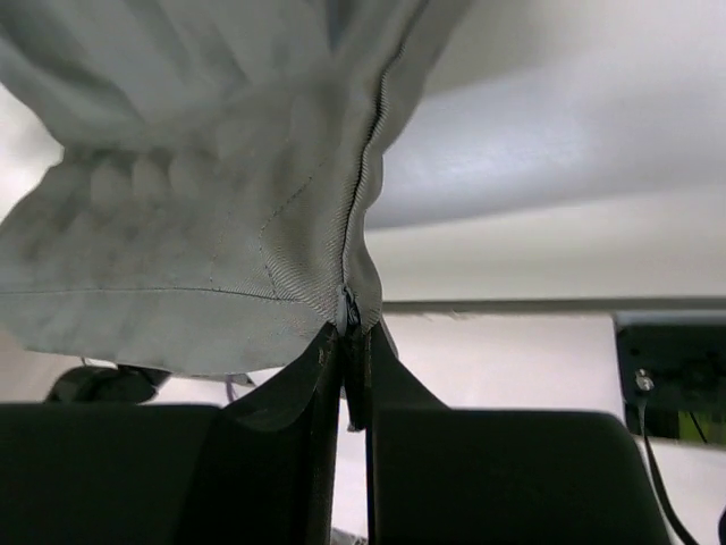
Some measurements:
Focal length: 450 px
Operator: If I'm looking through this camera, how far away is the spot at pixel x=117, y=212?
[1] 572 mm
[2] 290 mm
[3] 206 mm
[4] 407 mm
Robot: [2]
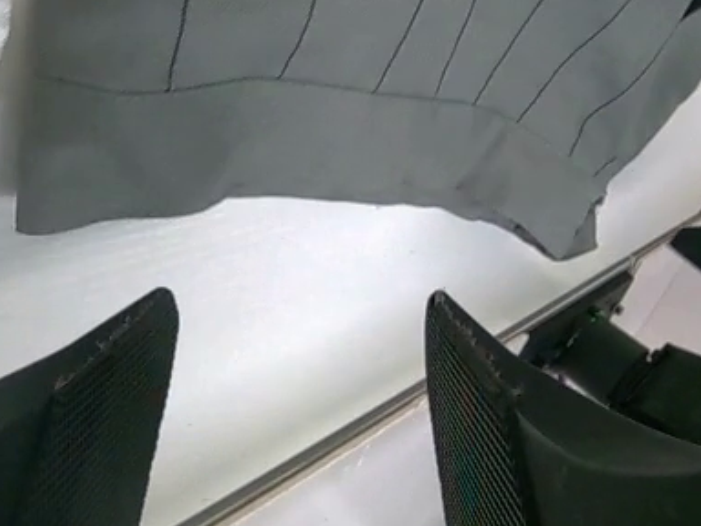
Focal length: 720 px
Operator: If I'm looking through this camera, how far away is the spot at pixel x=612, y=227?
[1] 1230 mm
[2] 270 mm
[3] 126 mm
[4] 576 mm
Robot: [4]
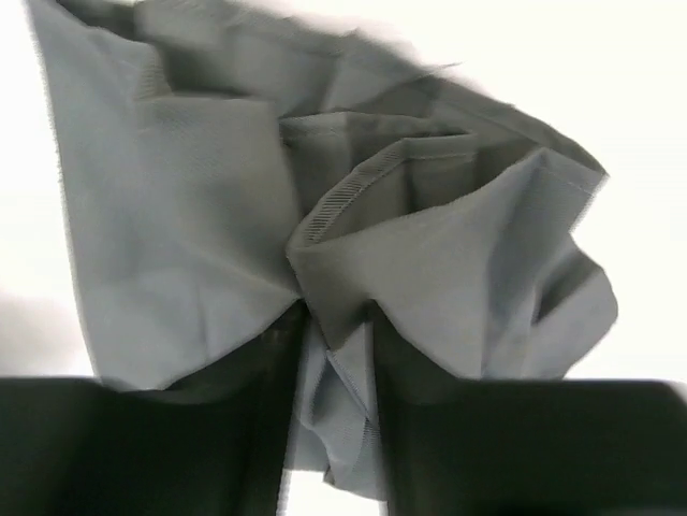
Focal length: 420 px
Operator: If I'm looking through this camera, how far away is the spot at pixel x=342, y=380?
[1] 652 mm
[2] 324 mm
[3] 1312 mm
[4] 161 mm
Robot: [4]
